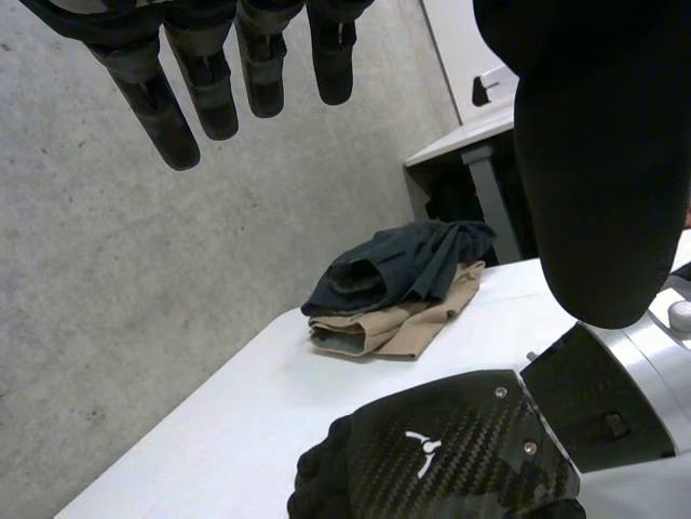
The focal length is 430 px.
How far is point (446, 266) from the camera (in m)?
0.601
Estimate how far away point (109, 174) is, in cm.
69.3
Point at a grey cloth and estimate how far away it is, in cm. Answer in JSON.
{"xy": [408, 262], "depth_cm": 57.4}
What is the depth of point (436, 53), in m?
2.484
